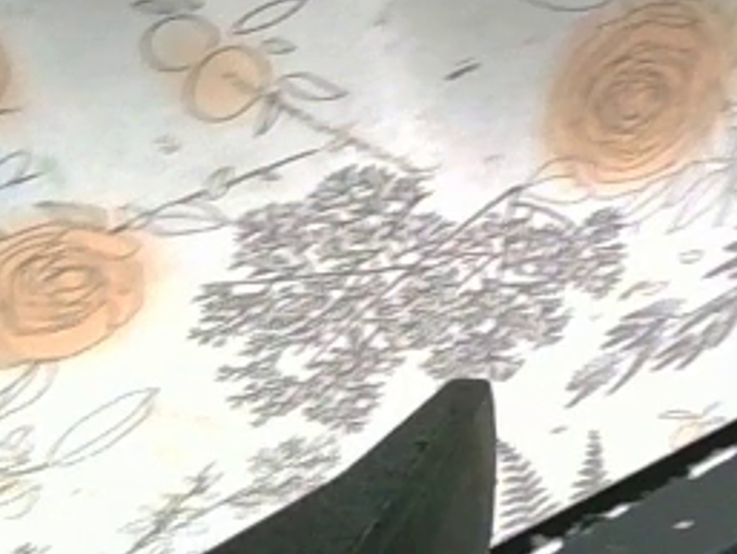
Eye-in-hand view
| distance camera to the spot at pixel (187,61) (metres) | 0.190 |
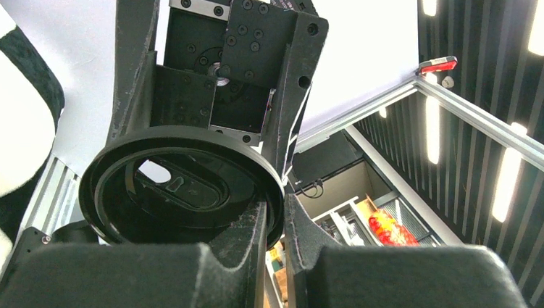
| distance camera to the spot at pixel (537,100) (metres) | 2.032 |
